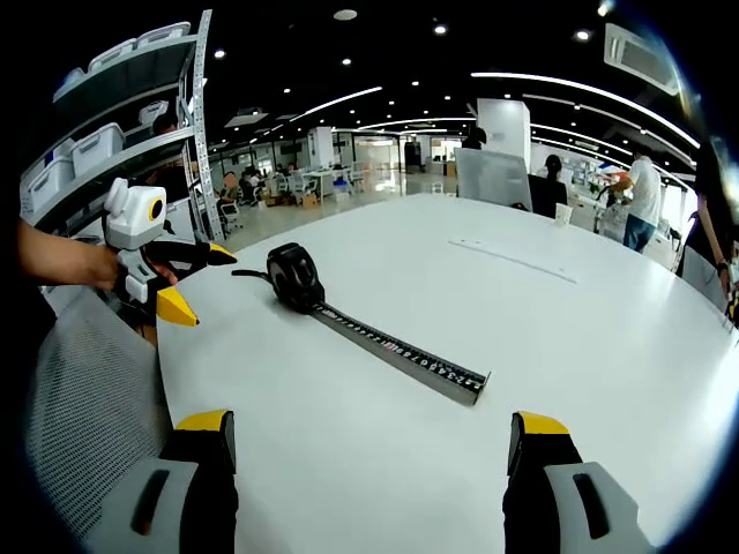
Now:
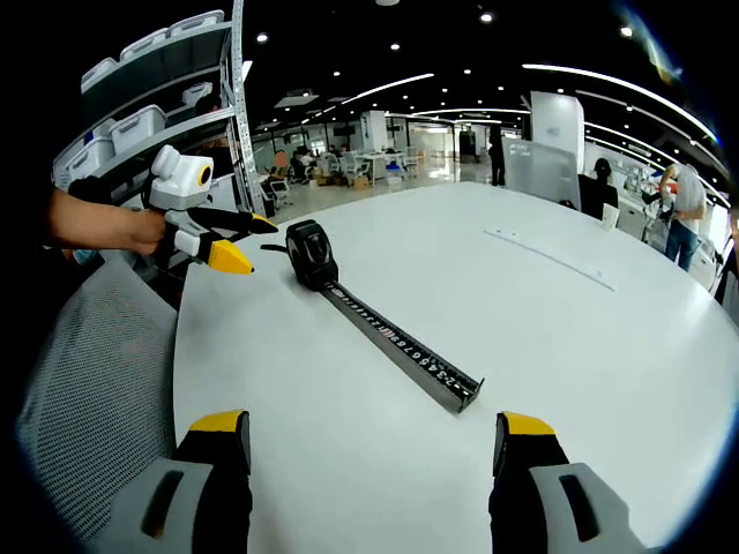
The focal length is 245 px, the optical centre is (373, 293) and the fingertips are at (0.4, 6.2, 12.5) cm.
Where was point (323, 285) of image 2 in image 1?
[312, 308]
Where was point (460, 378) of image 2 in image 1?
[468, 375]
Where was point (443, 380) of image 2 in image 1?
[454, 380]
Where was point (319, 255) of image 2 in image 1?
[307, 278]
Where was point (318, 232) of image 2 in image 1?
[304, 255]
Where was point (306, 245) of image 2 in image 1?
[294, 268]
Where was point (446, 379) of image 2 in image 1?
[456, 378]
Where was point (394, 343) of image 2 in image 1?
[400, 354]
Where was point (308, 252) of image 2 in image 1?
[296, 275]
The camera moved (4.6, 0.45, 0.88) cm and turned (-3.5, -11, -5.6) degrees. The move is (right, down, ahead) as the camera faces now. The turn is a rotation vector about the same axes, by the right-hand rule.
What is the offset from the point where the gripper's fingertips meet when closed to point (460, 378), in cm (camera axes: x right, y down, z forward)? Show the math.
In image 1: (468, 375)
Lens distortion: small
Corrected for the turn = (468, 375) rotated by (3.5, 11, 5.6) degrees = (516, 378)
Shift in x = 516 - 460 = 56 px
Pixels from centre = 516 - 373 = 143 px
Depth = (focal length × move right - pixels from centre × move ahead) / shift = (245 × 4.6 - 143 × 0.88) / 56 = (1127 - 125.84) / 56 = 1001.16 / 56 = 17.9 cm
Right of the camera ≈ 7.0 cm
Down from the camera ≈ 6.8 cm
From the fingertips = (right, down, depth) - fingertips = (7.0, 6.8, 17.9) - (0.4, 6.2, 12.5) = (6.6, 0.6, 5.4) cm
Between the fingers? no
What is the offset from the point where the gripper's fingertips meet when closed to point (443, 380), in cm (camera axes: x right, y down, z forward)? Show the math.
In image 1: (454, 380)
Lens distortion: small
Corrected for the turn = (454, 380) rotated by (3.5, 11, 5.6) degrees = (499, 380)
Shift in x = 499 - 443 = 56 px
Pixels from centre = 499 - 373 = 126 px
Depth = (focal length × move right - pixels from centre × move ahead) / shift = (245 × 4.6 - 126 × 0.88) / 56 = (1127 - 110.88) / 56 = 1016.12 / 56 = 18.1 cm
Right of the camera ≈ 5.7 cm
Down from the camera ≈ 7.0 cm
From the fingertips = (right, down, depth) - fingertips = (5.7, 7.0, 18.1) - (0.4, 6.2, 12.5) = (5.3, 0.8, 5.6) cm
Between the fingers? no
